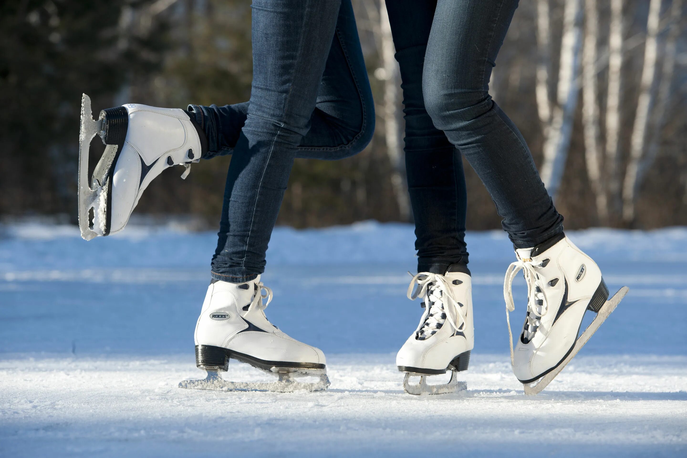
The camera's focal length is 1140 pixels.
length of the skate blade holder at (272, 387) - 0.29 meters
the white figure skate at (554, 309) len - 0.31 meters
